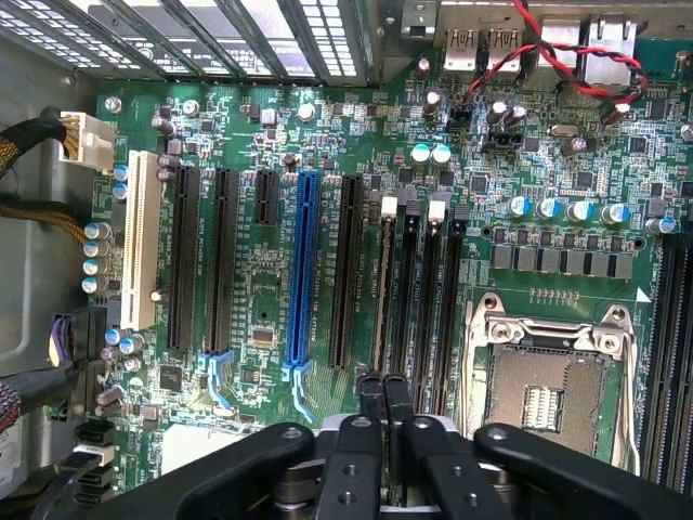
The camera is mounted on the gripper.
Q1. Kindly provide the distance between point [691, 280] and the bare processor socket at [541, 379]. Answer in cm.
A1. 7.7cm.

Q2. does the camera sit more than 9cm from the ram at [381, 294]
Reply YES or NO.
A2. YES.

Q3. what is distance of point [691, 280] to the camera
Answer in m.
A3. 0.184m.

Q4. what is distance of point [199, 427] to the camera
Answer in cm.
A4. 21.8cm.

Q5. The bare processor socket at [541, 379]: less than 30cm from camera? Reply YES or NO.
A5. YES.

